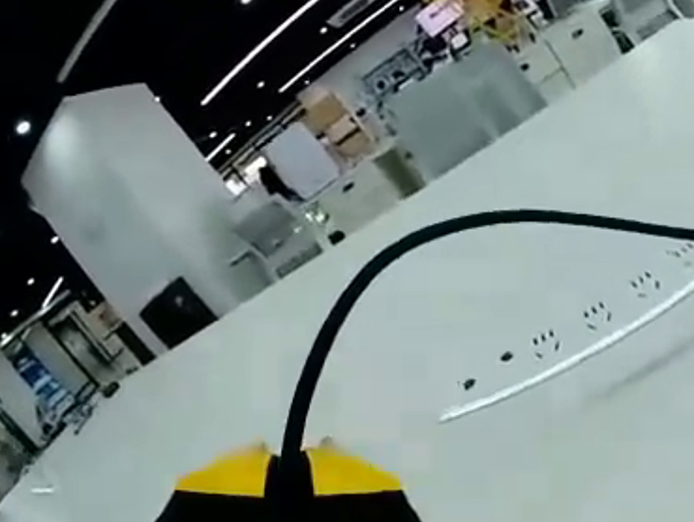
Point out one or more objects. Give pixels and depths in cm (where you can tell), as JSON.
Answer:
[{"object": "black data cable", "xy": [426, 233]}, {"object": "white table", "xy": [655, 475]}, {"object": "long white power strip", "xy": [608, 325], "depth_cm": 21.7}]

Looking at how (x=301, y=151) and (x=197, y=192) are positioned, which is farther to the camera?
(x=197, y=192)

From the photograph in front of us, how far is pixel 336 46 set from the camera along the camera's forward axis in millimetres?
4688

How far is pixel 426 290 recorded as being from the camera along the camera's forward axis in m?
0.441

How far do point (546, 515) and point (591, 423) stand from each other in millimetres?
55

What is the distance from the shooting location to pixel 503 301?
324 mm

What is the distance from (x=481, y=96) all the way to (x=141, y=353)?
10.685ft

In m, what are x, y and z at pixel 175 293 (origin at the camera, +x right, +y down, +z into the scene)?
(-1.111, 0.219, 2.406)

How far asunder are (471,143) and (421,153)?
0.553 feet

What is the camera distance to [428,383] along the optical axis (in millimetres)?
300

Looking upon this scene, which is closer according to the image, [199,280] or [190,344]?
[190,344]

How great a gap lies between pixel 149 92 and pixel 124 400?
3024 mm

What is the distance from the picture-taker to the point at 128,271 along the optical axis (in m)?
2.627

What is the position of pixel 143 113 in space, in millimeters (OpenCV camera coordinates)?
(-1656, -1244, 2821)

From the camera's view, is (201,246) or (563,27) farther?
(201,246)

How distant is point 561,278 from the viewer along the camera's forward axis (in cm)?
29.1

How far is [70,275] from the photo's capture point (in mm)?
2817

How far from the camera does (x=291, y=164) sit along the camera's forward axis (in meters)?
2.186
